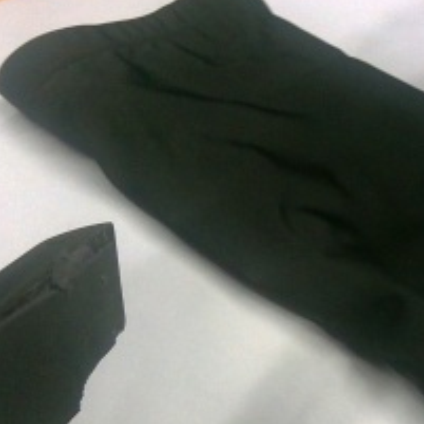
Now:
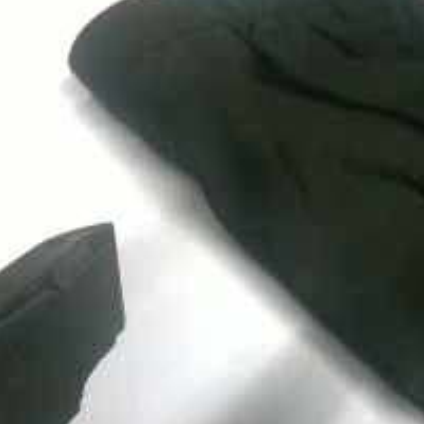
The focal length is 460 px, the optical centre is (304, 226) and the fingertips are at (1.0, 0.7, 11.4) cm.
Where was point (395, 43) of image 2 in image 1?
[248, 54]
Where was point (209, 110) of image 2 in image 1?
[99, 108]
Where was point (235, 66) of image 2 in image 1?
[117, 77]
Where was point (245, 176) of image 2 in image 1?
[129, 151]
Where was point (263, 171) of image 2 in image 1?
[140, 146]
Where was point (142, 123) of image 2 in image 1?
[52, 121]
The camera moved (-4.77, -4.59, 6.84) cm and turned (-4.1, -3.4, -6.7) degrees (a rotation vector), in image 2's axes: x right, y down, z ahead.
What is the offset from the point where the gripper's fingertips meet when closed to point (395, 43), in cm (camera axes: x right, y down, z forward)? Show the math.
Same point in image 1: (248, 54)
Lens distortion: small
With the camera's turn undone = (248, 54) rotated by (4.1, 3.4, 6.7) degrees = (297, 12)
Parallax in x = 297 - 395 = -98 px
Pixels from centre = 297 - 304 = -7 px
Depth = (focal length · move right - pixels from centre · move ahead) / parallax = (460 · (-4.77) - (-7) · 6.84) / (-98) = (-2194.2 - (-47.88)) / (-98) = -2146.32 / (-98) = 21.9 cm
Right of the camera = (x - centre x) · depth / focal length = (395 - 304) · 21.9 / 460 = 4.3 cm
Down from the camera = (y - centre y) · depth / focal length = (43 - 226) · 21.9 / 460 = -8.7 cm
From the fingertips = (right, down, depth) - fingertips = (4.3, -8.7, 21.9) - (1.0, 0.7, 11.4) = (3.3, -9.4, 10.5) cm
Between the fingers? no
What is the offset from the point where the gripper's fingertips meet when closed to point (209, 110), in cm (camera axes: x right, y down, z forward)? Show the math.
Same point in image 1: (99, 108)
Lens distortion: small
With the camera's turn undone = (99, 108) rotated by (4.1, 3.4, 6.7) degrees = (144, 54)
Parallax in x = 144 - 209 = -65 px
Pixels from centre = 144 - 304 = -160 px
Depth = (focal length · move right - pixels from centre · move ahead) / parallax = (460 · (-4.77) - (-160) · 6.84) / (-65) = (-2194.2 - (-1094.4)) / (-65) = -1099.8 / (-65) = 16.9 cm
Right of the camera = (x - centre x) · depth / focal length = (209 - 304) · 16.9 / 460 = -3.5 cm
Down from the camera = (y - centre y) · depth / focal length = (110 - 226) · 16.9 / 460 = -4.3 cm
From the fingertips = (right, down, depth) - fingertips = (-3.5, -4.3, 16.9) - (1.0, 0.7, 11.4) = (-4.5, -5.0, 5.5) cm
Between the fingers? no
